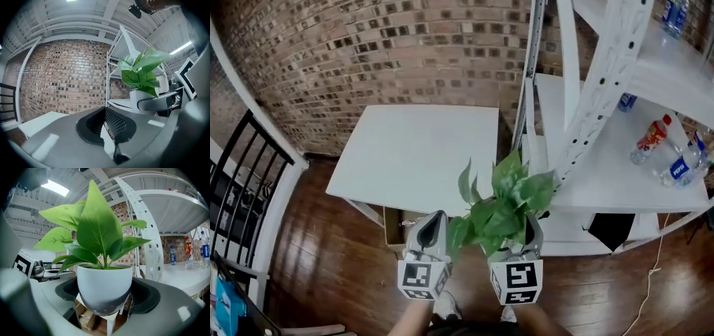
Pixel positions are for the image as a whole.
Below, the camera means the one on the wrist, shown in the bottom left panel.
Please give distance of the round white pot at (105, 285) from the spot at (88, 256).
approx. 4.8 centimetres
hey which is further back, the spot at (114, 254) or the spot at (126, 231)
the spot at (126, 231)
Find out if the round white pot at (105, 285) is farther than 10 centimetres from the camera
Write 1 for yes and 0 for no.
0
